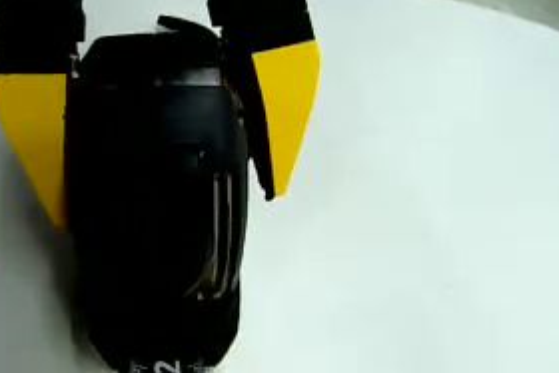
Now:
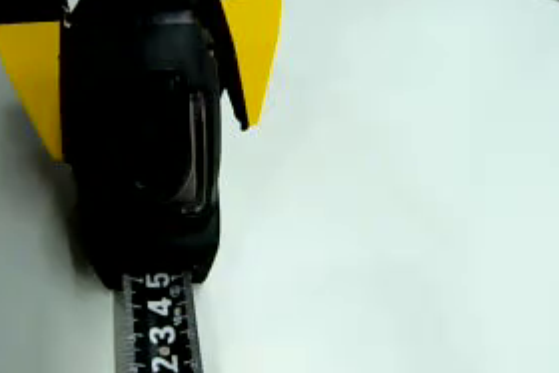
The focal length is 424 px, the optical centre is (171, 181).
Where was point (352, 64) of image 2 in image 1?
[372, 113]
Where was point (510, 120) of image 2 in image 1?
[530, 170]
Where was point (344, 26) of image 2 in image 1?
[363, 70]
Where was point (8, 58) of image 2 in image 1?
[7, 115]
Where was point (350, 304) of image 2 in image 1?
out of view
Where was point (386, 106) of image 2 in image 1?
[407, 159]
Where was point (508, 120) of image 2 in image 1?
[528, 171]
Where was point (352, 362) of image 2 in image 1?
out of view
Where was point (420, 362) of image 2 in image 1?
out of view
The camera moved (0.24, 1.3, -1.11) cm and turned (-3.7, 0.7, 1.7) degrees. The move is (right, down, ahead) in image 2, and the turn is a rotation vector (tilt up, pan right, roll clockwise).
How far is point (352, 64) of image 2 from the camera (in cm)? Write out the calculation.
Match in image 1: (372, 113)
Lens distortion: too large to triangulate
Depth ≈ 22.3 cm
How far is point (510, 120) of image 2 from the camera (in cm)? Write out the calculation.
Match in image 1: (530, 170)
Lens distortion: too large to triangulate
Depth ≈ 19.5 cm
